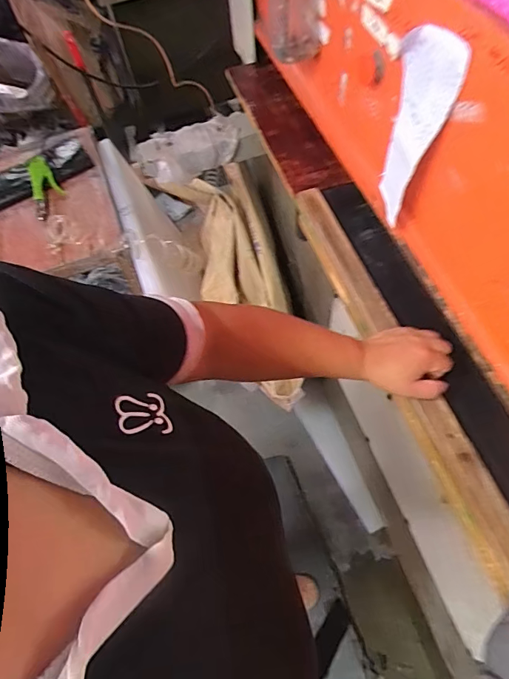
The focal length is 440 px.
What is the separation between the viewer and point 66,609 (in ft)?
0.664

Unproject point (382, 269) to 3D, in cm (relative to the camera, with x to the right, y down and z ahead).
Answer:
(19.0, -10.4, 64.9)

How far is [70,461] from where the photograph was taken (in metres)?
0.210

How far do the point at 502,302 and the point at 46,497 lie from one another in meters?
0.453

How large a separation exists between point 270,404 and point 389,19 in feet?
3.861

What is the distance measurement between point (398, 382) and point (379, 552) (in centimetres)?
99.2

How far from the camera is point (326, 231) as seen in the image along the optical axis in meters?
0.682

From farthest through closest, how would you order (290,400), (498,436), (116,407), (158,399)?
(290,400), (498,436), (158,399), (116,407)

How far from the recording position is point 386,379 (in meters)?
0.505

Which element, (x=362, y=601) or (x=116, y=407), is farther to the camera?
(x=362, y=601)

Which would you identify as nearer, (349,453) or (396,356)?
(396,356)

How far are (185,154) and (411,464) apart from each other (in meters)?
0.840

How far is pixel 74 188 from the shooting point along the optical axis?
50.15 inches

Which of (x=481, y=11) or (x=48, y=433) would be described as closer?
(x=48, y=433)

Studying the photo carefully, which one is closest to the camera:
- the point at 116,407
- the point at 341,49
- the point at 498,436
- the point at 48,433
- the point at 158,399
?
the point at 48,433

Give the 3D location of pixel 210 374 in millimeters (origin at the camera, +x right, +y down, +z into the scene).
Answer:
(-46, 37, 456)

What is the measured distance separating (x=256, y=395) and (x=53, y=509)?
1334mm

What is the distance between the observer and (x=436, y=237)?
51.9 cm

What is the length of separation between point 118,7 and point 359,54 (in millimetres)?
2382

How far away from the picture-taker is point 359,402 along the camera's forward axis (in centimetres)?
107.3

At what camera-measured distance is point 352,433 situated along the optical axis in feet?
4.532

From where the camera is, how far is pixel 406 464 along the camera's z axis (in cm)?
100.3

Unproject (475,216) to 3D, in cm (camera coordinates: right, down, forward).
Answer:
(22.7, -12.7, 45.0)
